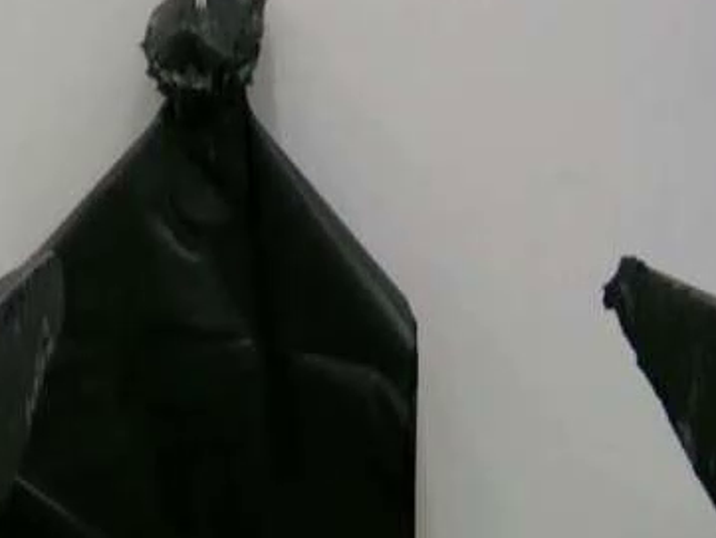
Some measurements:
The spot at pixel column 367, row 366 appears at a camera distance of 0.396 meters.
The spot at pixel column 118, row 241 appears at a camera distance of 0.418 meters.
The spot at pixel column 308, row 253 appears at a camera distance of 0.409 meters.
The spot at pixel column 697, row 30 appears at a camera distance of 0.438 meters.
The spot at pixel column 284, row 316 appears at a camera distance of 0.419 meters.
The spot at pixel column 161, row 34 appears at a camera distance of 0.396 meters.
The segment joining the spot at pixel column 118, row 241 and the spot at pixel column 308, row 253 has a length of 0.131 meters.
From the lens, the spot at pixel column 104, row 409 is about 0.421 meters away.
